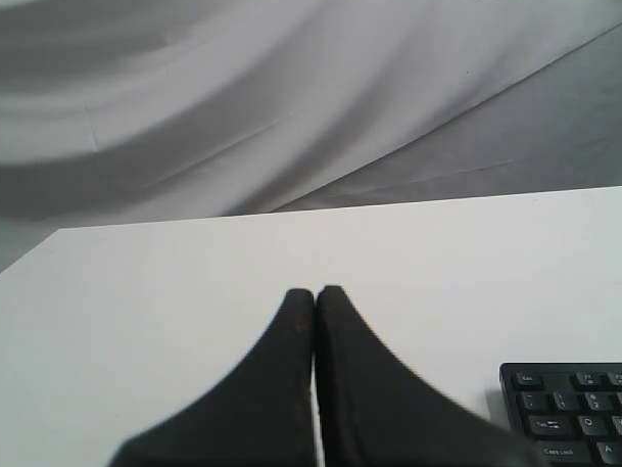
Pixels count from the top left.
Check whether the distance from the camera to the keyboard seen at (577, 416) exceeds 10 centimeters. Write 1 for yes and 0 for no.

1

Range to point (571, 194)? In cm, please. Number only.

59.7

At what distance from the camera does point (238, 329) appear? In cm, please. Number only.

47.1

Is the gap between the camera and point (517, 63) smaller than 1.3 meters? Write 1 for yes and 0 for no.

1

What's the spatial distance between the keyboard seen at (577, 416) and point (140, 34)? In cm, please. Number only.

99.4

